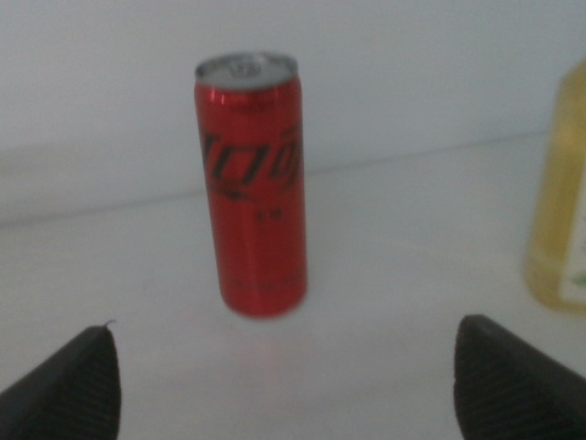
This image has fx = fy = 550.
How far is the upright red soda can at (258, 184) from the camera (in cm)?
29.5
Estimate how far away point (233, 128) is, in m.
0.264
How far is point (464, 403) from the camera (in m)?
0.113
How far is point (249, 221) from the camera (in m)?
0.292
